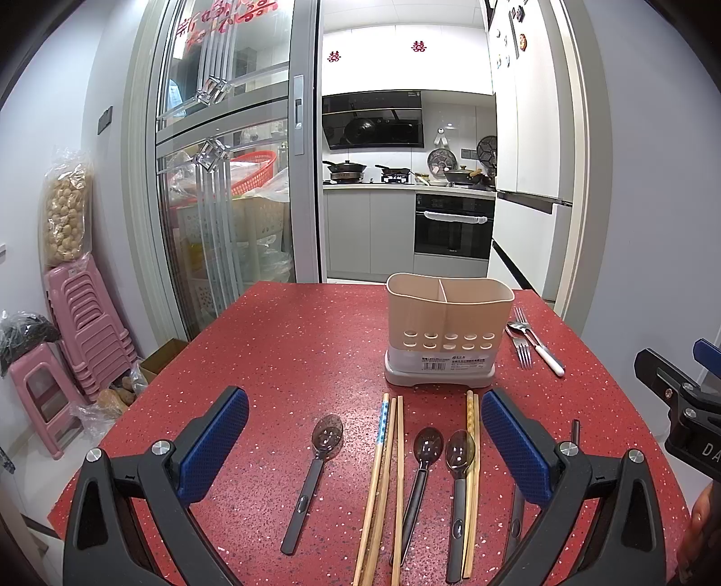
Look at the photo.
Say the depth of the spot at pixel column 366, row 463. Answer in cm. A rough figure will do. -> 25
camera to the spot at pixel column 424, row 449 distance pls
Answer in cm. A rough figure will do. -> 26
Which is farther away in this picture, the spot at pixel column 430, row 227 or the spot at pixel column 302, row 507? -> spot at pixel column 430, row 227
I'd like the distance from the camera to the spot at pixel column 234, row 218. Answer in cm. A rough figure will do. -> 77
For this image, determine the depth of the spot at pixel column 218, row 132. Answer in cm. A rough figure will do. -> 62
